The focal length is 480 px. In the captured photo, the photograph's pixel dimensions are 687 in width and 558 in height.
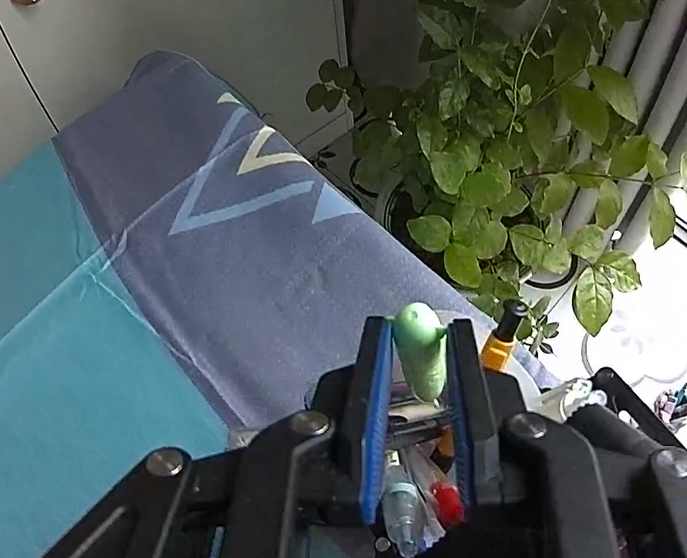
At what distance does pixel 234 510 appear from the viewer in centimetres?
6.5

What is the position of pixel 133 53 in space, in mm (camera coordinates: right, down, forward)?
(-311, -301, 571)

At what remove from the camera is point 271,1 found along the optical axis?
0.662m

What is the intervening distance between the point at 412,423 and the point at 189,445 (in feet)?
0.477

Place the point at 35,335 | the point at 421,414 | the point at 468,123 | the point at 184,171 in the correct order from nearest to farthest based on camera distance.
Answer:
the point at 421,414 → the point at 35,335 → the point at 184,171 → the point at 468,123

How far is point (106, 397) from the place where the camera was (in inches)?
10.44

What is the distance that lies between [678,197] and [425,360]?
0.549 meters

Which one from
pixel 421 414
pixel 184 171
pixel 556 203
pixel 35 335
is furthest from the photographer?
pixel 556 203

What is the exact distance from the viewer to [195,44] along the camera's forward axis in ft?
2.071

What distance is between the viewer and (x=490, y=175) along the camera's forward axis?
0.450m

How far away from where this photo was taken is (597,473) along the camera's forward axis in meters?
0.063

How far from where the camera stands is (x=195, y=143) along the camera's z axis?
352mm

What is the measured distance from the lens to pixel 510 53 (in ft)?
1.400

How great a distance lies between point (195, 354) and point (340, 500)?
0.722 ft

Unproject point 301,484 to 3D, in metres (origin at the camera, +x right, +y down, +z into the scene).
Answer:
(-0.008, 0.035, 0.075)

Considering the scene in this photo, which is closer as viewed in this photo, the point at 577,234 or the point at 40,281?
the point at 40,281

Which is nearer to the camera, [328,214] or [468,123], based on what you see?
[328,214]

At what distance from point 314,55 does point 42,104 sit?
0.501 m

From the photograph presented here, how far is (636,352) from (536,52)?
1.903ft

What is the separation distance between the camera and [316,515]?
73 millimetres

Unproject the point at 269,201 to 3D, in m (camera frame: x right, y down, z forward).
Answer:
(-0.051, -0.051, 0.319)

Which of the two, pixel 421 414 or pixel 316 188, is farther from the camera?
pixel 316 188

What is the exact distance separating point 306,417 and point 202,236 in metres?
0.248
